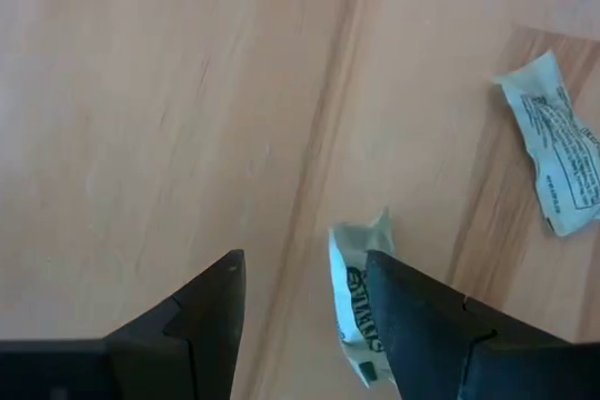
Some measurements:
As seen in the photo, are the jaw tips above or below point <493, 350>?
In the photo, the jaw tips are above point <493, 350>.

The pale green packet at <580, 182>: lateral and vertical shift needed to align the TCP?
Adjust 8.8 cm right and 2.3 cm up.

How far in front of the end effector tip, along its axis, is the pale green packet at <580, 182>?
Still 1.3 cm.

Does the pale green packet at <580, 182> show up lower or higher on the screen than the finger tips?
In the camera image, the pale green packet at <580, 182> appears higher than the finger tips.

